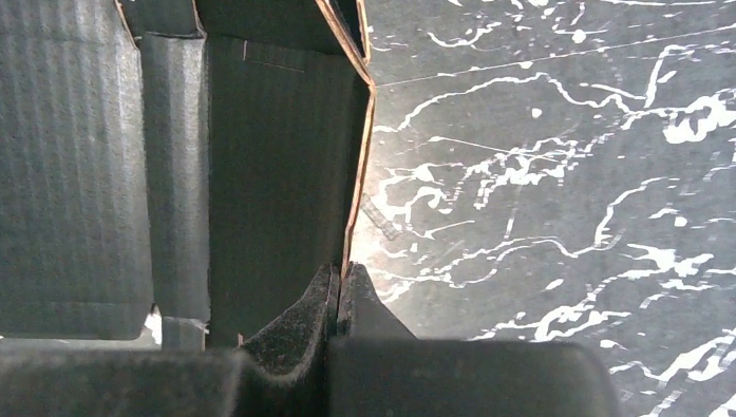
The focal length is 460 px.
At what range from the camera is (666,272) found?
29.3cm

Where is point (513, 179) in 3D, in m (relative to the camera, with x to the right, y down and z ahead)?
(0.082, -0.016, 0.260)

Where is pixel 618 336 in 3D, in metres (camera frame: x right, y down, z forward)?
(0.161, 0.082, 0.291)

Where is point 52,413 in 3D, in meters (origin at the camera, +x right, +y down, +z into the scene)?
(-0.022, 0.014, 0.030)

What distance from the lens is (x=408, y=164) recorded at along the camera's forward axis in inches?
9.62

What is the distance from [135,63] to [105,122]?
2.9cm

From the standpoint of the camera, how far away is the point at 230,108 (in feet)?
0.635

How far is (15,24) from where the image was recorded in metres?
0.182

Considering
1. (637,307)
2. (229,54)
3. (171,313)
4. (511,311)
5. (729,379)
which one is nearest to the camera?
(229,54)

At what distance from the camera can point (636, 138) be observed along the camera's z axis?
274 mm

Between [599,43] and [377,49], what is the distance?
5.12 inches

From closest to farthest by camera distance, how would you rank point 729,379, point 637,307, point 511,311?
point 511,311
point 637,307
point 729,379

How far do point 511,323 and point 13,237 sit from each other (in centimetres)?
26.1

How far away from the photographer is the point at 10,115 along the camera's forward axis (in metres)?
0.191

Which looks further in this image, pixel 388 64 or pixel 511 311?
pixel 511 311

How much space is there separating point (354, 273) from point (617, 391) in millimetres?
101

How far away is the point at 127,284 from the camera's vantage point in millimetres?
216

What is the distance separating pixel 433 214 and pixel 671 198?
159 millimetres

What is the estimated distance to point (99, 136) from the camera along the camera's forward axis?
0.199 metres

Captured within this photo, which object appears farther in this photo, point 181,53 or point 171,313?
point 171,313

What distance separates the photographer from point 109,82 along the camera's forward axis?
0.635 feet

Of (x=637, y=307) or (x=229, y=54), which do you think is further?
(x=637, y=307)
